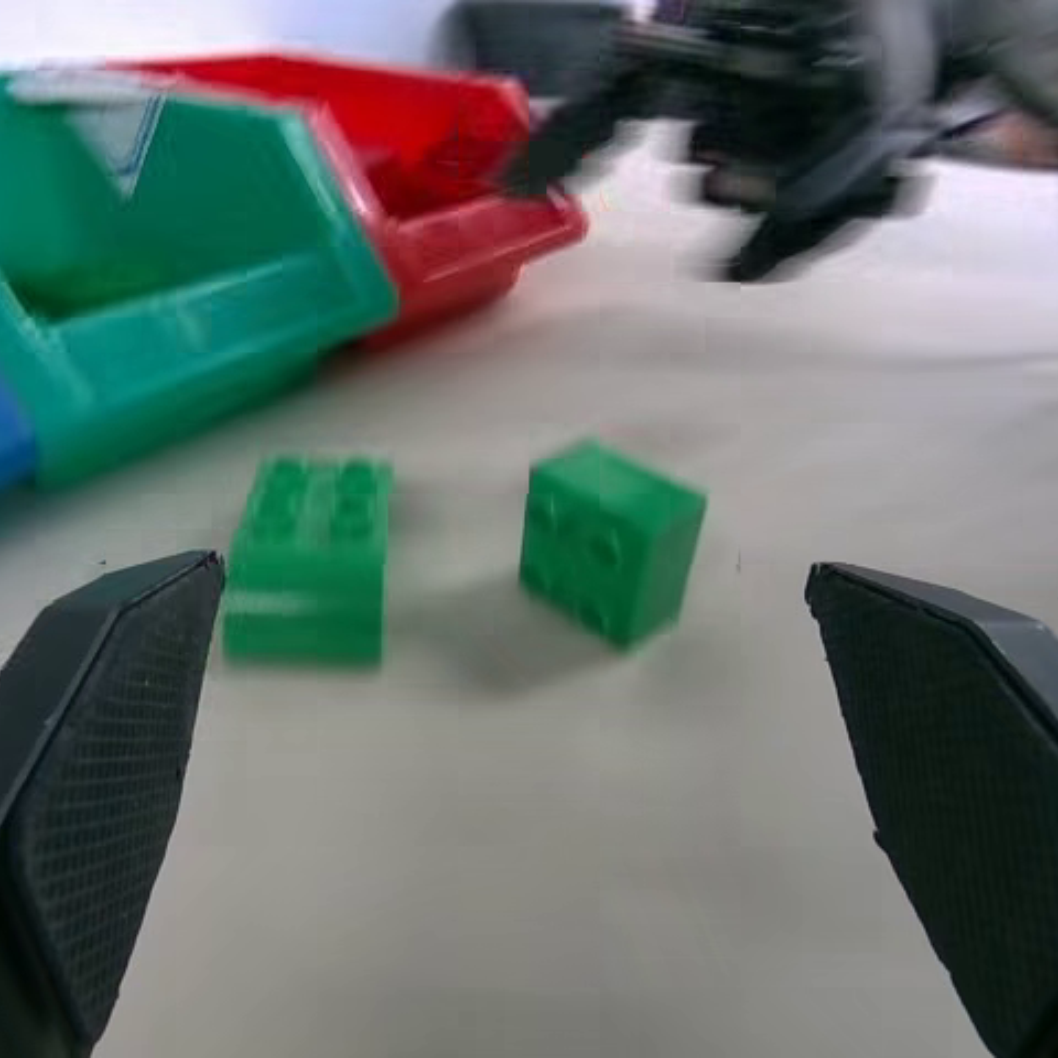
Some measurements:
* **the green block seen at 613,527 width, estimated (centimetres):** 3.7
